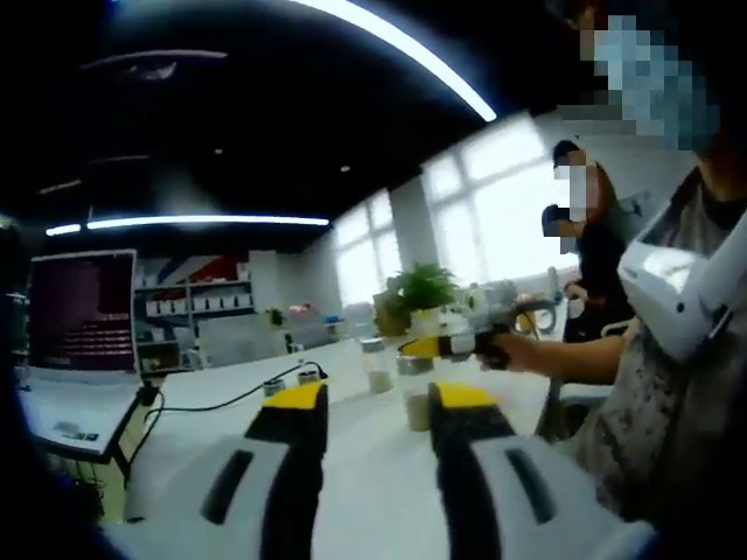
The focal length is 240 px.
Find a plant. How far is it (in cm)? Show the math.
Location: (426, 286)
Edge pixels: (395, 292), (451, 281)
Span in the image = √((451 − 395)² + (292 − 281)²) = 57 px
Actual span ≈ 29.0 cm
Distance = focal length × actual span ÷ span in the image = 240 × 29.0 ÷ 57 = 122.1 cm
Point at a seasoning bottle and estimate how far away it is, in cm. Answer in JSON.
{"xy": [375, 350], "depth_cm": 52.3}
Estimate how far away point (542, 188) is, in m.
1.97
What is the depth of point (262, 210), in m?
4.00
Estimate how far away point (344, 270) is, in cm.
457.2
